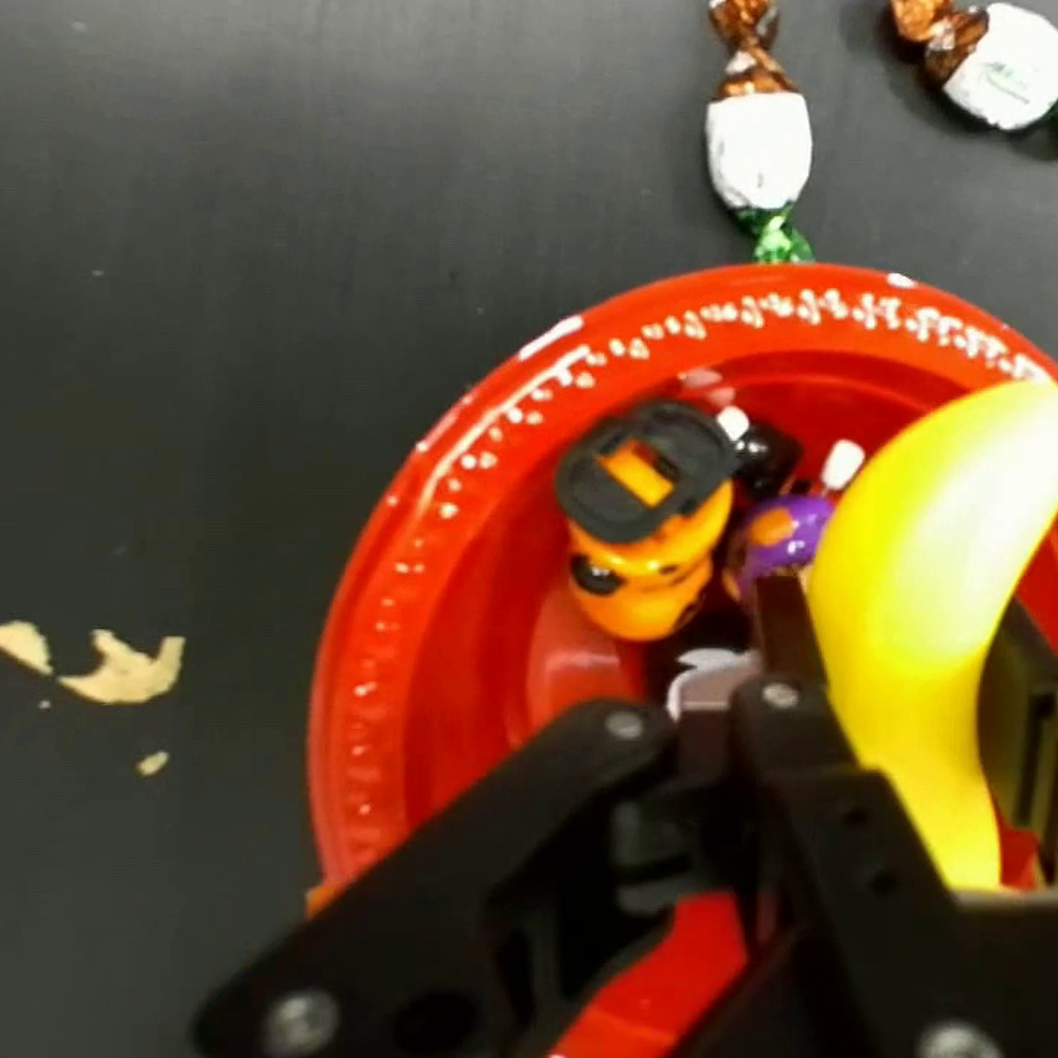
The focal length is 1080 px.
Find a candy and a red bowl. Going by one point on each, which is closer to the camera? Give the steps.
Candy: at (756, 112), depth ~ 21.5 cm
Red bowl: at (833, 347), depth ~ 18.9 cm
Depths: 18.9 < 21.5
Closer: red bowl
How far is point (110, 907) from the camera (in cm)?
25.6
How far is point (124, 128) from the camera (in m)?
0.209
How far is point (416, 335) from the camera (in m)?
0.229
